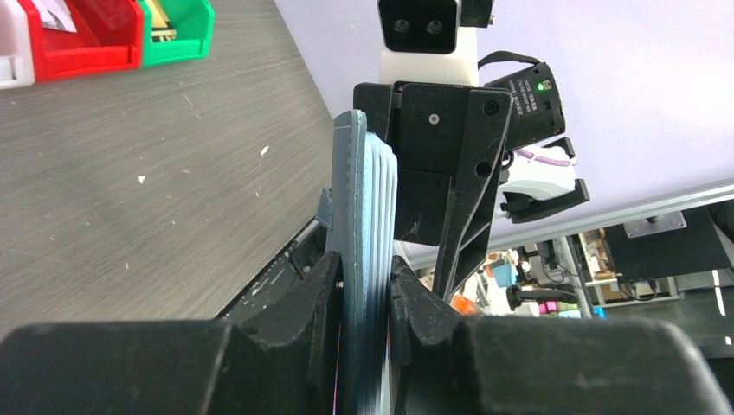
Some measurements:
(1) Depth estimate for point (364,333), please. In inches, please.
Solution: 4.4 inches
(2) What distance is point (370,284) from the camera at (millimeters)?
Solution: 116 millimeters
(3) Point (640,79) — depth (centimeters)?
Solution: 67.7 centimeters
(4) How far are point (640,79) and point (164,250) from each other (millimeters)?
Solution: 831 millimeters
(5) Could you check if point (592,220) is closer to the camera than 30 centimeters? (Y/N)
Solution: N
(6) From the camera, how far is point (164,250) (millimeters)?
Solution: 443 millimeters
